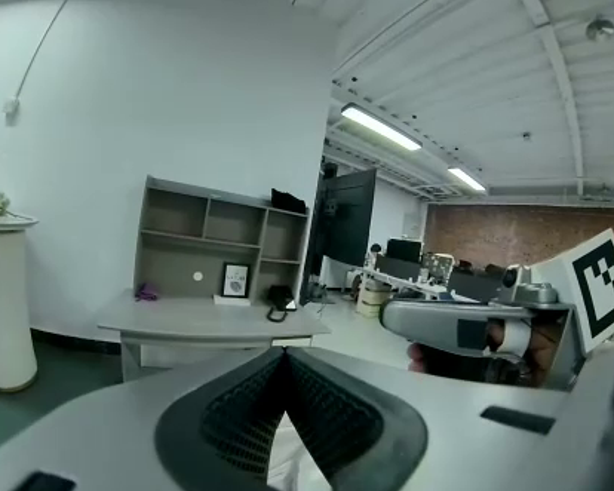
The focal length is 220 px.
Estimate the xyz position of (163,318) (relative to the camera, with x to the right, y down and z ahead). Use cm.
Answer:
(-59.6, 31.4, 81.3)

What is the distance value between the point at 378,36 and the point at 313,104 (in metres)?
1.026

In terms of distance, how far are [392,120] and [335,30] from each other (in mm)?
1635

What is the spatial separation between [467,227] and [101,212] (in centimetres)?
629.4

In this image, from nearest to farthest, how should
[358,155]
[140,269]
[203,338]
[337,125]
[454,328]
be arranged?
[454,328], [203,338], [140,269], [337,125], [358,155]

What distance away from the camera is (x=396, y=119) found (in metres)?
2.755

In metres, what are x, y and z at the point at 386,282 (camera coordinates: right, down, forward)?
(1.192, 0.560, 3.271)

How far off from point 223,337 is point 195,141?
998 millimetres

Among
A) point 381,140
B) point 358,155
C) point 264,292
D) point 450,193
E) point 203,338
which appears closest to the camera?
point 203,338

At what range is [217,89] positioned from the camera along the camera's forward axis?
3.443ft

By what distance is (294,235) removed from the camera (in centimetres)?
138.9

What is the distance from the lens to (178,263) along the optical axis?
1089 mm

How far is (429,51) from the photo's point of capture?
147.3 centimetres

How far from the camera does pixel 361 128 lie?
3.077 metres

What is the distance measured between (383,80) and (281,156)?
69.92 inches

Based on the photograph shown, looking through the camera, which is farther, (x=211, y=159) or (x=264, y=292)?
(x=264, y=292)

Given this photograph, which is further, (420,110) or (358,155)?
(358,155)

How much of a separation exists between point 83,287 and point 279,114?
1.509 metres

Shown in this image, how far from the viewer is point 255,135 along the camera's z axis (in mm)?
1198

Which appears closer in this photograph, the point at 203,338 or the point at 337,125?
the point at 203,338

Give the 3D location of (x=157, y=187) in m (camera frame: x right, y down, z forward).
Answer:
(-0.709, -0.275, 0.914)

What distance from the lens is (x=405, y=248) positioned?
3065mm

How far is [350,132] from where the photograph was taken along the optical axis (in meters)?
3.177
